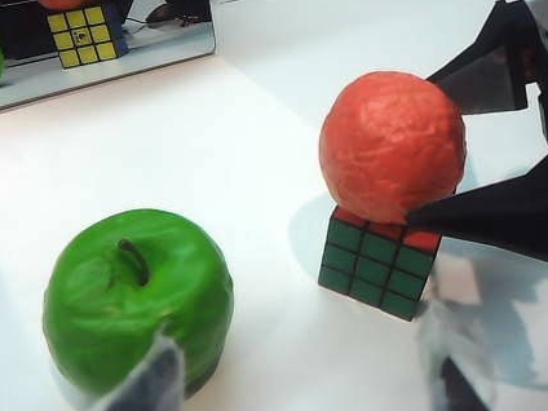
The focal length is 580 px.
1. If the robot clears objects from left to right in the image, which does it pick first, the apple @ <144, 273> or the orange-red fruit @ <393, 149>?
the apple
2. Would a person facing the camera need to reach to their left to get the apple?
no
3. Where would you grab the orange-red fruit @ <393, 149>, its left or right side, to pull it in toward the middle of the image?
left
